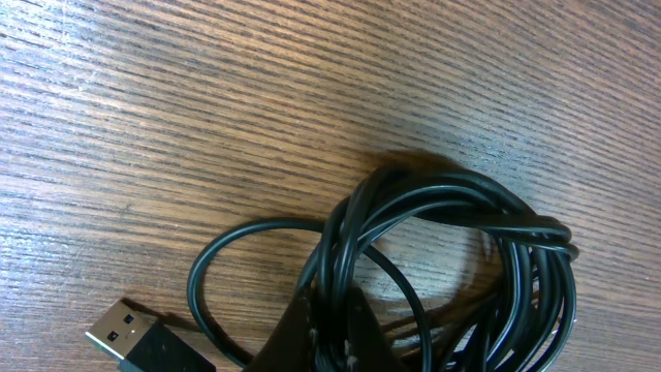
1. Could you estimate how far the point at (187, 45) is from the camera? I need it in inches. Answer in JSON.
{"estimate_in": 3.2}
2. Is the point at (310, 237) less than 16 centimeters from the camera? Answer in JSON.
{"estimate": true}
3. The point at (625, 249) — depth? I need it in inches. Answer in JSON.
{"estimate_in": 5.6}
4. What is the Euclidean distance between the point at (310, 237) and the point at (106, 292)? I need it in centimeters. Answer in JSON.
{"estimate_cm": 6.4}
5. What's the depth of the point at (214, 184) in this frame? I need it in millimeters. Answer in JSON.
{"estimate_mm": 96}
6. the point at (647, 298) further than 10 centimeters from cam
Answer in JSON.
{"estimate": true}
